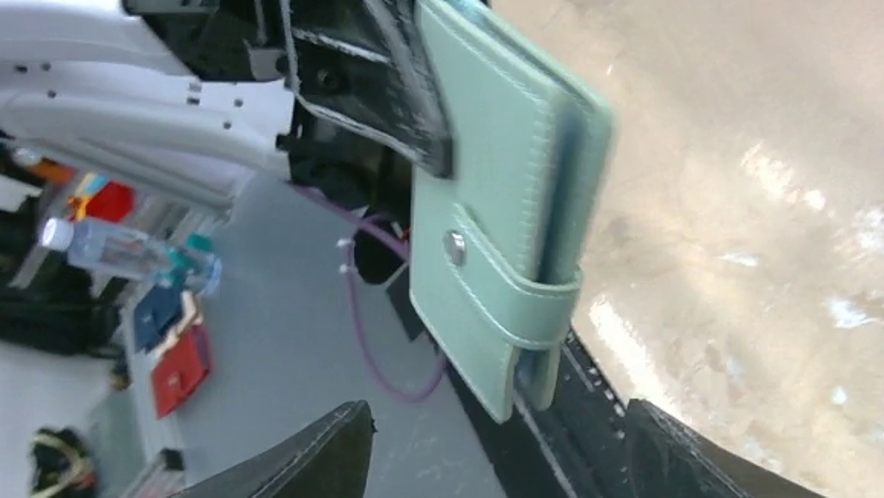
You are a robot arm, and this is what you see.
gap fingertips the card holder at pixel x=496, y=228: 4.6 cm
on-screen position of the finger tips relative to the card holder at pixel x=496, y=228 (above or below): below
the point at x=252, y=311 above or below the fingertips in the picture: above
